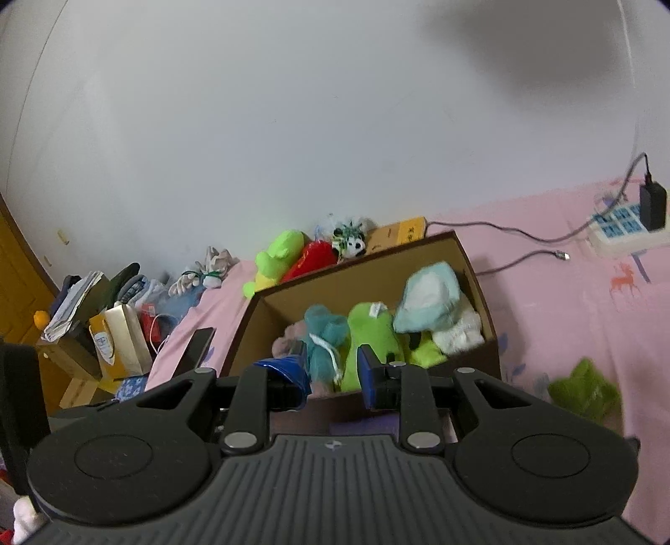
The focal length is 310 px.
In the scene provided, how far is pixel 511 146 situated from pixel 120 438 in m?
0.644

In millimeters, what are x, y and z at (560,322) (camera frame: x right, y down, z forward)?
(284, 62, 317)

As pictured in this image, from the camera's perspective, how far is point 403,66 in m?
0.457

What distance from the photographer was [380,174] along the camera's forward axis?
0.610 metres

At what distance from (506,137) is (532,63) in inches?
6.30

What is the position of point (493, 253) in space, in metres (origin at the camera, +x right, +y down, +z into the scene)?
(0.267, -0.033, 0.477)

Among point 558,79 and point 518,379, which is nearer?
point 518,379

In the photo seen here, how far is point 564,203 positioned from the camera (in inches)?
18.50

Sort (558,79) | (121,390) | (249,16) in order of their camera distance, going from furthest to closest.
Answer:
(121,390), (249,16), (558,79)

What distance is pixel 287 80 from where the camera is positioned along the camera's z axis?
52.5cm

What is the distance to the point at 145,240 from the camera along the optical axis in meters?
0.950

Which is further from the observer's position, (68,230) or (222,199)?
(68,230)

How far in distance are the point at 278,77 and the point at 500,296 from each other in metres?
0.560

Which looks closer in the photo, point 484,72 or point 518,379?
point 518,379

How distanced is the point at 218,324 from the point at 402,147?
1.807 ft

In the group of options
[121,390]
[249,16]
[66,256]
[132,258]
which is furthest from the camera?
[66,256]

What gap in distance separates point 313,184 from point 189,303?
1.556 feet

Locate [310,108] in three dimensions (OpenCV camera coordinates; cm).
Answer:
(-4.8, -32.3, 55.6)

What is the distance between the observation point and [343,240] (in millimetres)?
627

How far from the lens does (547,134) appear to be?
44.7cm

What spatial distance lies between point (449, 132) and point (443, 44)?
0.561ft

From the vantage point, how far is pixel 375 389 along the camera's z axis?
9.5 centimetres

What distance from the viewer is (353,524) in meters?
0.036
